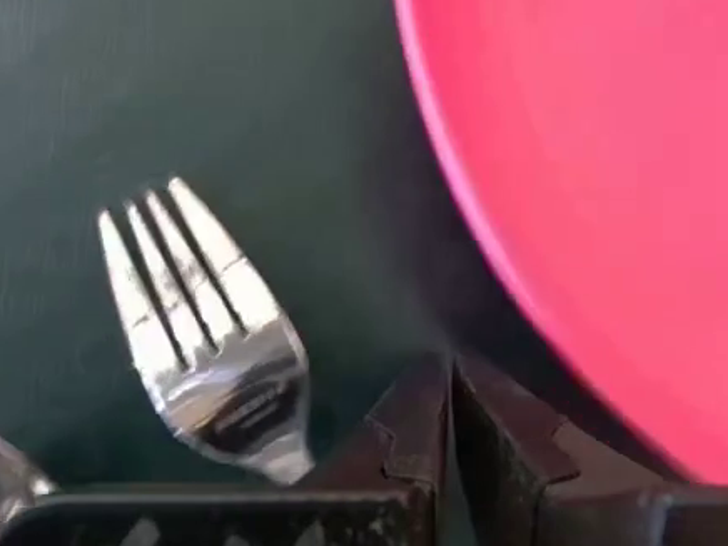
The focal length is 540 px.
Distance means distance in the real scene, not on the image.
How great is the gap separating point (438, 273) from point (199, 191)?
0.193 feet

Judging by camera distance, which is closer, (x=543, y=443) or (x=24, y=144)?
(x=543, y=443)

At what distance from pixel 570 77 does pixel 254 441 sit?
0.373 feet

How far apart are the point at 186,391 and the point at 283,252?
0.121 feet

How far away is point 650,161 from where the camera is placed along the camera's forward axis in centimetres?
13.0

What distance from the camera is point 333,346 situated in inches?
4.94

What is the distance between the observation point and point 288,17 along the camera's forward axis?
0.136m

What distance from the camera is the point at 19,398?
4.70 inches

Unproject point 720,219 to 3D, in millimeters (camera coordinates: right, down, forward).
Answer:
(91, -14, 131)

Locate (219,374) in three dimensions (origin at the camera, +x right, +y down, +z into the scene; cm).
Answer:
(-3.1, 2.2, 12.0)

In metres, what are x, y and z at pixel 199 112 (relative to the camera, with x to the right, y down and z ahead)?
(-0.038, -0.037, 0.130)

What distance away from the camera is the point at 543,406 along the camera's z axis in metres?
0.077

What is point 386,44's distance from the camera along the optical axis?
0.137 meters

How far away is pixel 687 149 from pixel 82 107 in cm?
14.6

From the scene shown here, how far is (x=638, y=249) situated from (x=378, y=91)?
0.245 feet

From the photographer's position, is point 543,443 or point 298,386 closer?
point 543,443

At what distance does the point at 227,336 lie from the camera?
0.121 metres

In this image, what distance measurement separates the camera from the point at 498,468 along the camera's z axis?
7.1cm

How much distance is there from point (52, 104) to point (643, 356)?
0.482 ft

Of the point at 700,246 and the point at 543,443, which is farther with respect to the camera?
the point at 700,246

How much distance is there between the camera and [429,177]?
133 mm
